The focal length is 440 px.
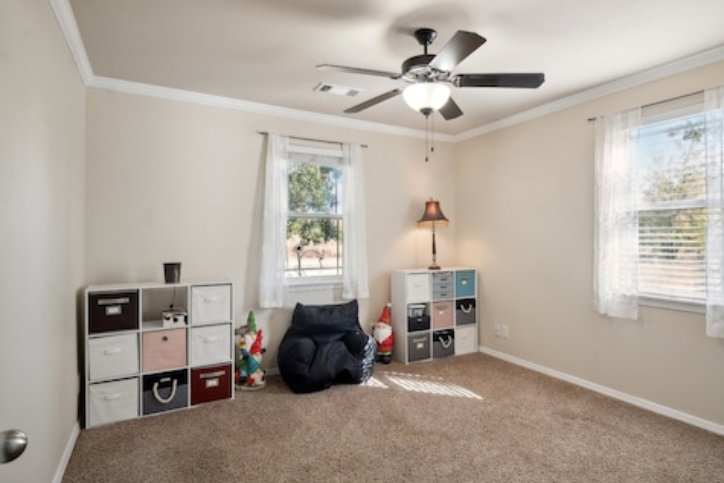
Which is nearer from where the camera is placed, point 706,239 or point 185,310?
point 706,239

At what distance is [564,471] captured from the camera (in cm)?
239

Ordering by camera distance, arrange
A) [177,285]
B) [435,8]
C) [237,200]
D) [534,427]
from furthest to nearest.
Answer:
[237,200] > [177,285] > [534,427] > [435,8]

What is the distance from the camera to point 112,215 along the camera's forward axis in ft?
12.3

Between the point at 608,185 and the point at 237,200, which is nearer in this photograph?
the point at 608,185

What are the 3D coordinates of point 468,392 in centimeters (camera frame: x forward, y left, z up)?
(366, -90, -126)

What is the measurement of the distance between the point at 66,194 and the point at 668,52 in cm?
397

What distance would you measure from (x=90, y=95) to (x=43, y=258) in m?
1.98

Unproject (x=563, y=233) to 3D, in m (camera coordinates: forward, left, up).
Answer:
(3.91, -1.84, 0.07)

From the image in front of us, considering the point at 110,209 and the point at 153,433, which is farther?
the point at 110,209

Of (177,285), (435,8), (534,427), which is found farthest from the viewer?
(177,285)

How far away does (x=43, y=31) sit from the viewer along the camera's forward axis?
221cm

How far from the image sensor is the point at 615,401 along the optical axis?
11.0 ft

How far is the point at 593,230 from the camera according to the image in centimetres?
360

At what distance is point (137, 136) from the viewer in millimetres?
3811

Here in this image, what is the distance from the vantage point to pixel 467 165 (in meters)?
5.13

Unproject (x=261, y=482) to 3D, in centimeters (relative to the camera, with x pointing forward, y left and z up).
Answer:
(243, 52, -128)

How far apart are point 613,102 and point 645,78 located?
300 mm

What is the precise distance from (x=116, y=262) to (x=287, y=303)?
56.9 inches

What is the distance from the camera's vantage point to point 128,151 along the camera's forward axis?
3.79 meters

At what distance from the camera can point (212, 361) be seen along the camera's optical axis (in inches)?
143

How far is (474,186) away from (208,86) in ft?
9.55

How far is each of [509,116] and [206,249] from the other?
3196 millimetres
